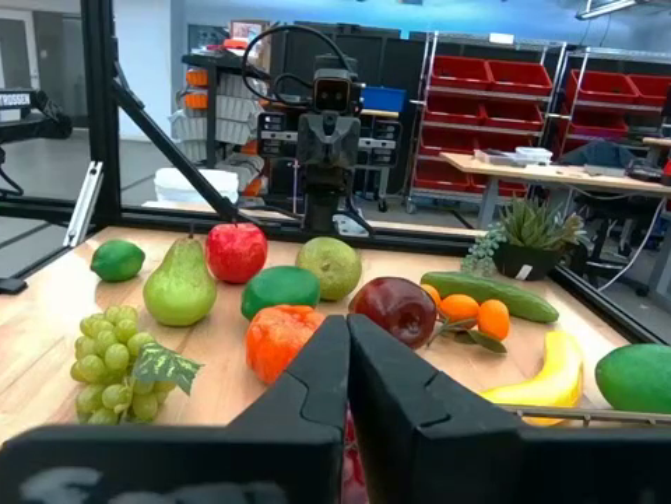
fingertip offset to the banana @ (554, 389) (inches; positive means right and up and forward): 7.6, -6.7, 7.9
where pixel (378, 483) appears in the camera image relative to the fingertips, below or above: below
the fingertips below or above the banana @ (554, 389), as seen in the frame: above
